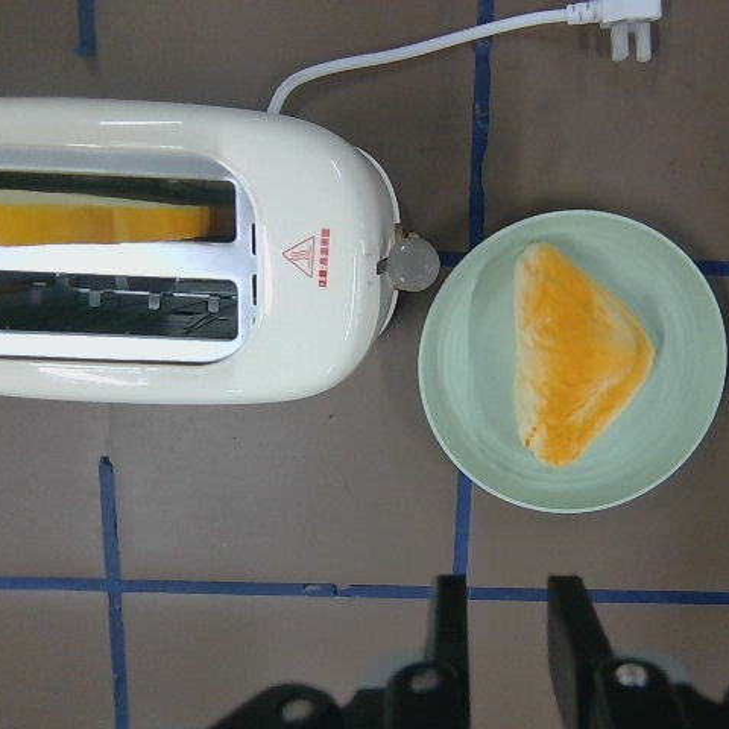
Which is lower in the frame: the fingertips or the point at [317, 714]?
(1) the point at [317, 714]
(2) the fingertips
(1) the point at [317, 714]

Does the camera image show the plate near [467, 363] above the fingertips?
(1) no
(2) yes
(2) yes

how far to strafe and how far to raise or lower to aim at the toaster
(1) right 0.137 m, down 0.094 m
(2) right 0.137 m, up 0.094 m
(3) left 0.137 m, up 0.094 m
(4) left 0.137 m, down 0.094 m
(3) left 0.137 m, up 0.094 m

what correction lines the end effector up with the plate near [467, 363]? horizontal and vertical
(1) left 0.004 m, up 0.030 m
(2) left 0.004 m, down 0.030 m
(1) left 0.004 m, up 0.030 m

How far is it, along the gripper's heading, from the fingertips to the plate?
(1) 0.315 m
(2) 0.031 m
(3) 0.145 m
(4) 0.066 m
(1) 0.315 m

